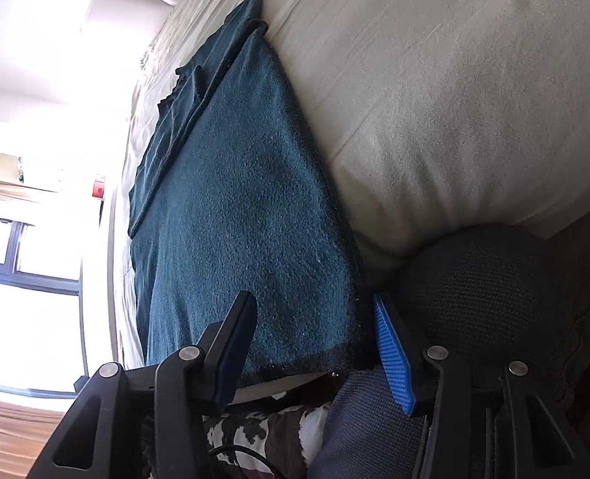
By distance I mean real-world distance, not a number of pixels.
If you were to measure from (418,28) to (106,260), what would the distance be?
1.84 metres

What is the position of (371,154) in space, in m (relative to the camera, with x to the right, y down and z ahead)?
(0.040, -0.045, 0.143)

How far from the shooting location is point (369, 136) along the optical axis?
0.14m

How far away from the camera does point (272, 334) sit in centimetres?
17.4

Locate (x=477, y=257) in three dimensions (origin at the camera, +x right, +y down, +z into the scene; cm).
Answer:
(8.4, 0.9, 11.4)

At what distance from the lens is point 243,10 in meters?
0.30

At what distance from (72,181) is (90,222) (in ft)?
1.45

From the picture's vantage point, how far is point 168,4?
115.7cm

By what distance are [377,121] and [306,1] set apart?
0.566 feet

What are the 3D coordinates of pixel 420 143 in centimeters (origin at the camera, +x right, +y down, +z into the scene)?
(6.0, -4.6, 12.4)

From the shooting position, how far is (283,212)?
181 millimetres

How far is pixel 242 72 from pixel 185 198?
153 millimetres

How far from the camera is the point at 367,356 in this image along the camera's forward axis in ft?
0.42

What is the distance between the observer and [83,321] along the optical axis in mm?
1928

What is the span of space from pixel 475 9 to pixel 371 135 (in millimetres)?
99

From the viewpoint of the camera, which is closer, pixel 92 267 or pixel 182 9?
pixel 182 9

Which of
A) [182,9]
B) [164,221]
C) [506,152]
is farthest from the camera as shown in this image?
[182,9]

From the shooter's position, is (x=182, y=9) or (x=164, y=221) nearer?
(x=164, y=221)

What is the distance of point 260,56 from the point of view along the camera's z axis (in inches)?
9.17

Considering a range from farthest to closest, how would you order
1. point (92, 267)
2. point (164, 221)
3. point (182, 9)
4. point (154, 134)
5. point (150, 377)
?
point (92, 267) > point (182, 9) > point (154, 134) > point (164, 221) > point (150, 377)

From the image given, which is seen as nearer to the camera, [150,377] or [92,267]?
[150,377]

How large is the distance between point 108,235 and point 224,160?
1664 millimetres

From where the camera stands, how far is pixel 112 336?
1315 millimetres
